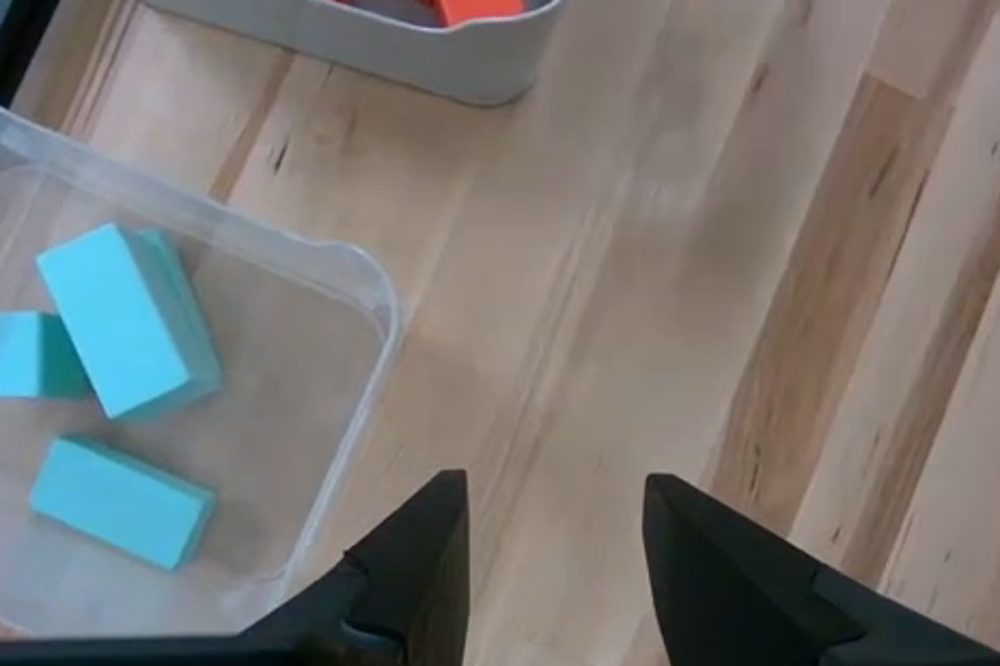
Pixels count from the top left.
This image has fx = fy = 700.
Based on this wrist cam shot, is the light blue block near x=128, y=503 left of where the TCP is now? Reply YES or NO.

YES

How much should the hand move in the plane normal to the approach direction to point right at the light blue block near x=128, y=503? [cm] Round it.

left 15, then down 7

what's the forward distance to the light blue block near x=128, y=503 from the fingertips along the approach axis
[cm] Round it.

13

